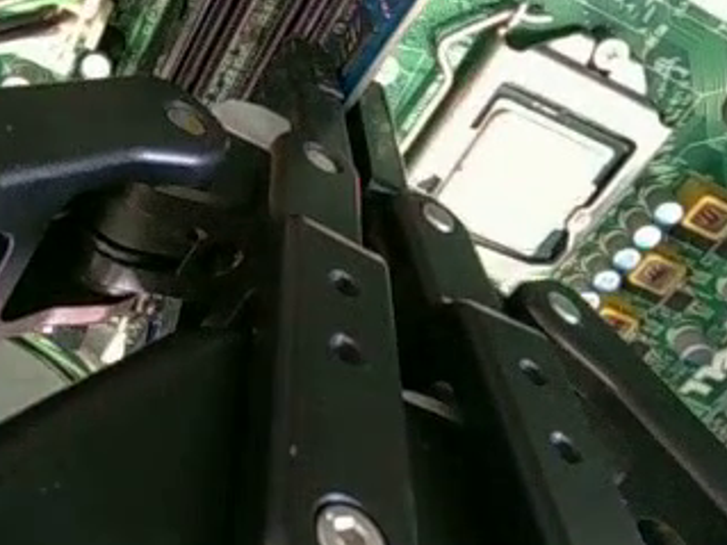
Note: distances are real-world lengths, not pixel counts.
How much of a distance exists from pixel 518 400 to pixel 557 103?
11.5cm

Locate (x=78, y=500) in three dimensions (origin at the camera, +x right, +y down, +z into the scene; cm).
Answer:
(-2.1, 1.7, 6.7)

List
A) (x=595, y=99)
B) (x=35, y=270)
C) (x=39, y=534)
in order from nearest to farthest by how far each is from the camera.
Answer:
(x=39, y=534) < (x=35, y=270) < (x=595, y=99)

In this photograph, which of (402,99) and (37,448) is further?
(402,99)

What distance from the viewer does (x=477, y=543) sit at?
0.281 feet

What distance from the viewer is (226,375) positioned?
0.285 ft

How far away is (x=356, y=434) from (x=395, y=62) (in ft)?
0.418

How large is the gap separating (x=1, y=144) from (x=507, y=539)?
0.062 m

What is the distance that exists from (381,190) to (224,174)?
31 mm

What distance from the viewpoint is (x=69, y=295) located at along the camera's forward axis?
108mm

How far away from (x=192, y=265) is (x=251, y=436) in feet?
0.136

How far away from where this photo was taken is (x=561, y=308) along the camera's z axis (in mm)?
130

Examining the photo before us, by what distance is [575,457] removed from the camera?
9.2 centimetres

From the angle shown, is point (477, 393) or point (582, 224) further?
point (582, 224)

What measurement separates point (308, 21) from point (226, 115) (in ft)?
0.172

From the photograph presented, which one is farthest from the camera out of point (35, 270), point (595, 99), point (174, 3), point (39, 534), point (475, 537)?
point (595, 99)

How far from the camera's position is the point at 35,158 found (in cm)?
9.2

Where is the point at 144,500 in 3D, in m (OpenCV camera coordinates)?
(-0.017, 0.018, 0.071)

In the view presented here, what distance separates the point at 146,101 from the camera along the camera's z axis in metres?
0.114

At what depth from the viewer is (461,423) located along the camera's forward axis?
3.86 inches

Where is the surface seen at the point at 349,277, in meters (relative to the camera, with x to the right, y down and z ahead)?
(-0.002, 0.000, 0.099)

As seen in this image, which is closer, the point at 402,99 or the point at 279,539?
the point at 279,539

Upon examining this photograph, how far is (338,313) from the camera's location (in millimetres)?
93
